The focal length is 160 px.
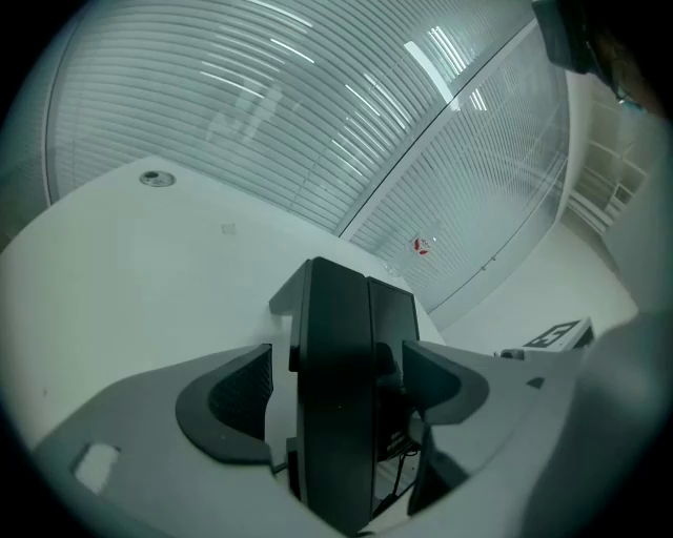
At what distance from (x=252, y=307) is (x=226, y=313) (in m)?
0.031

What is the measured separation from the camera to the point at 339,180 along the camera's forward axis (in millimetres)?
383

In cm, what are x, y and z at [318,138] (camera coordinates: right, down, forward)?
(-4.5, -29.8, 30.0)

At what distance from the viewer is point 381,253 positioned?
0.587 metres

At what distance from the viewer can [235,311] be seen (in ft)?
0.483

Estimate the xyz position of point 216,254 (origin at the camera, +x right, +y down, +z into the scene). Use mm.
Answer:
(-153, -17, 171)

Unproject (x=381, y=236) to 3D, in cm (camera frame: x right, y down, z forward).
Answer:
(15.2, -11.0, 53.6)

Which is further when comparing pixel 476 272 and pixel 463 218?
pixel 476 272

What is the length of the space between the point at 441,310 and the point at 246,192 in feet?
4.585

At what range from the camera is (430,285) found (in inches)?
32.90

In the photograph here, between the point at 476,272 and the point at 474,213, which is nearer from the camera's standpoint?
the point at 474,213

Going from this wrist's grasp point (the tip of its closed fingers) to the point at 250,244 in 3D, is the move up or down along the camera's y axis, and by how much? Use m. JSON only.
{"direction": "up", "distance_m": 0.090}

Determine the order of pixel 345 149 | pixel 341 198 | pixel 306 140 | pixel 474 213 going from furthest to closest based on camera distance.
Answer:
1. pixel 474 213
2. pixel 341 198
3. pixel 345 149
4. pixel 306 140

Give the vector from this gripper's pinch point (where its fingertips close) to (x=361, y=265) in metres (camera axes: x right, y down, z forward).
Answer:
(0.056, -0.062, 0.319)

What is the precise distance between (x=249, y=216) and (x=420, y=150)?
0.430 m

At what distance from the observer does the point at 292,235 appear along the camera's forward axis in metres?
0.311

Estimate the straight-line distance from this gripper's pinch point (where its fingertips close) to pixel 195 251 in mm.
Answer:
198

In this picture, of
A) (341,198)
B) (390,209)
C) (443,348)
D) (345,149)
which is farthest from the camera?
(390,209)

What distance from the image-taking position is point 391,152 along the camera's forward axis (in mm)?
358

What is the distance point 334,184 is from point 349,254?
0.192m

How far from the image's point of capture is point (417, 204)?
18.90 inches

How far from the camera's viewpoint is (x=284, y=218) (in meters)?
0.337

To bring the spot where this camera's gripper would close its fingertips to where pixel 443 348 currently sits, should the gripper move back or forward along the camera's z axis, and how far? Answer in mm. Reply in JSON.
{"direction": "back", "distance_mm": 49}

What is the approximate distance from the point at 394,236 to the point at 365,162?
0.283 metres

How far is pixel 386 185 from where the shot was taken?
378mm

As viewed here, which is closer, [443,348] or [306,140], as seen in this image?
[443,348]
